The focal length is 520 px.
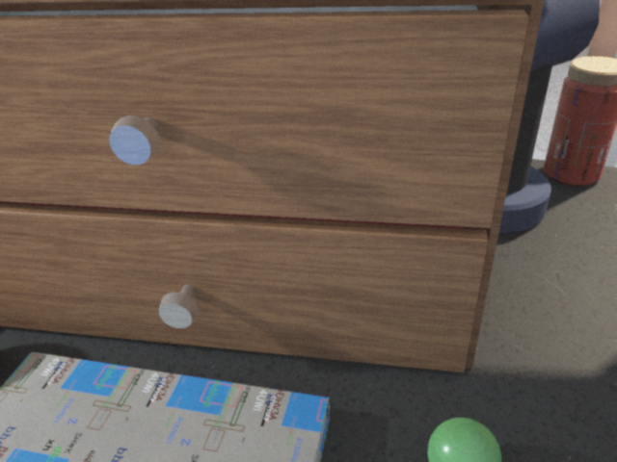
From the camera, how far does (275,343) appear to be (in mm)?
402

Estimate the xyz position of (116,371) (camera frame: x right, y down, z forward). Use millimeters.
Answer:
(-141, 103, 382)

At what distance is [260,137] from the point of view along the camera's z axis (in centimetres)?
30.3

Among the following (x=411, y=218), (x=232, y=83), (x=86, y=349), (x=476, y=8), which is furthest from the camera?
(x=86, y=349)

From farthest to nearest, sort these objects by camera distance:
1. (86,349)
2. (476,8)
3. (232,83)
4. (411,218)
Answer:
(86,349)
(476,8)
(411,218)
(232,83)

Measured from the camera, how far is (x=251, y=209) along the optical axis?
0.334 metres

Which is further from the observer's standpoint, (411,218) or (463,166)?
(411,218)

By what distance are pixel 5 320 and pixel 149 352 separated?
0.133 metres

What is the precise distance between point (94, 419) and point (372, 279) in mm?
208

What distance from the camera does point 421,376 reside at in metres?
0.393

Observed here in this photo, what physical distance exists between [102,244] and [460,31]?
0.274 metres

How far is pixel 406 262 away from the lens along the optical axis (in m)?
0.337

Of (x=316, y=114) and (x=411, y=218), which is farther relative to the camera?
(x=411, y=218)

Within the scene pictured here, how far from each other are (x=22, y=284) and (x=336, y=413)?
0.872ft

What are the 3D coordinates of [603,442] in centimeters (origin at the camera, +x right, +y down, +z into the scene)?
(19.4, 13.9, 34.2)

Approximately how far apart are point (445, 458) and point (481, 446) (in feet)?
0.071

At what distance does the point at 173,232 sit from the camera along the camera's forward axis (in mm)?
356

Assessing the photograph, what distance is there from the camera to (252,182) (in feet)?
1.057

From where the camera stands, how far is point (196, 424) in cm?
34.1

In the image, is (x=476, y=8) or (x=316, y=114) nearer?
(x=316, y=114)

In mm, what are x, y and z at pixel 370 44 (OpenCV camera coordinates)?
(31, -94, 263)

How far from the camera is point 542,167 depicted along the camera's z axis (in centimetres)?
64.8

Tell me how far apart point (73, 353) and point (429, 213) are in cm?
31.1
